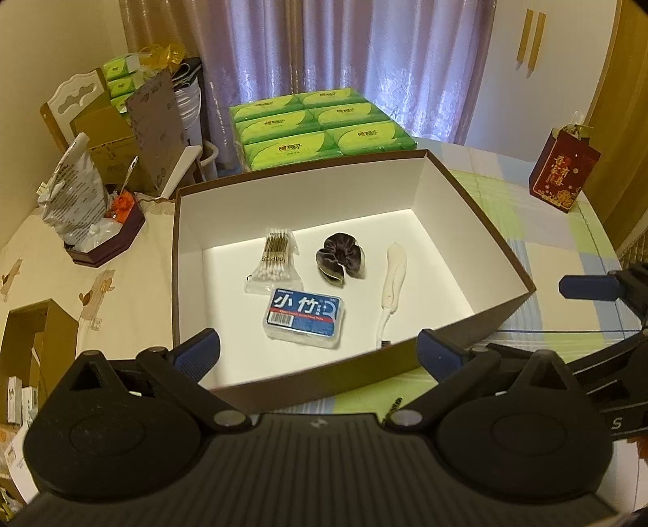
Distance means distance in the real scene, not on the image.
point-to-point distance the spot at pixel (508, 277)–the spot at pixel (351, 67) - 52.8in
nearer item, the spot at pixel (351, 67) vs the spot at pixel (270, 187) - The spot at pixel (270, 187)
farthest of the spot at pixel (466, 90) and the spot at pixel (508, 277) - The spot at pixel (466, 90)
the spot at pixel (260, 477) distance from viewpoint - 1.7in
